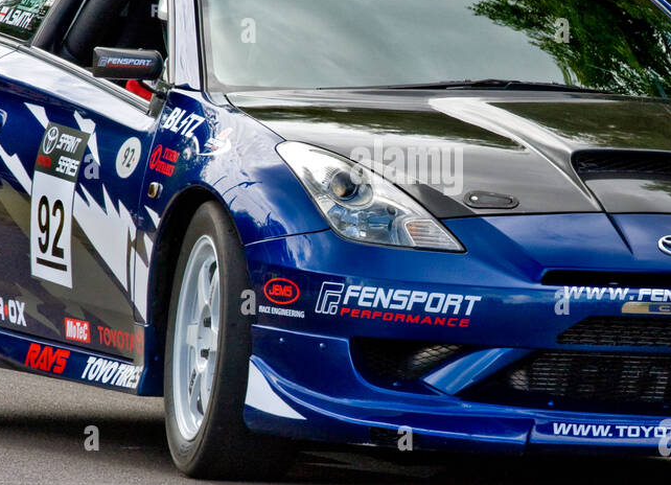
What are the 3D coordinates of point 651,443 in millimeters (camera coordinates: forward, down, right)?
(6312, 536, 843)

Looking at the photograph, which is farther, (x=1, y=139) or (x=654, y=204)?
(x=1, y=139)

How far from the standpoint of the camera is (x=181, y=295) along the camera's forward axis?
6.82 m

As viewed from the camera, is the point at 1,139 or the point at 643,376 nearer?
the point at 643,376

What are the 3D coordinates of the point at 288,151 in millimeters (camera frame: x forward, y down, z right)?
(6520, -251, -128)

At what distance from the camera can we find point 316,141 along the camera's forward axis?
6.56 meters

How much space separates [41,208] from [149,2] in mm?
872

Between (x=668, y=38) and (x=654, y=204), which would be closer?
(x=654, y=204)

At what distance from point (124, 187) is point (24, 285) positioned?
71 cm

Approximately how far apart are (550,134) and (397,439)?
1017 millimetres

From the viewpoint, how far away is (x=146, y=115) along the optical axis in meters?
7.17

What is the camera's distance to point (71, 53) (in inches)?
312

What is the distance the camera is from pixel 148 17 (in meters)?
7.94

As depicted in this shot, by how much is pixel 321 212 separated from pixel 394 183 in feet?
0.70

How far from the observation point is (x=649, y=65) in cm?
774

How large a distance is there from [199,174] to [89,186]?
26.4 inches

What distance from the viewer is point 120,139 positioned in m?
7.20

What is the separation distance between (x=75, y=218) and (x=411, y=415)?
1.52m

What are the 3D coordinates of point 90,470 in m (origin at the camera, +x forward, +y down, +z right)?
(7.04, 0.67, -0.72)

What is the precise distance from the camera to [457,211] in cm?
634

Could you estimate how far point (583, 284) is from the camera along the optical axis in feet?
20.6
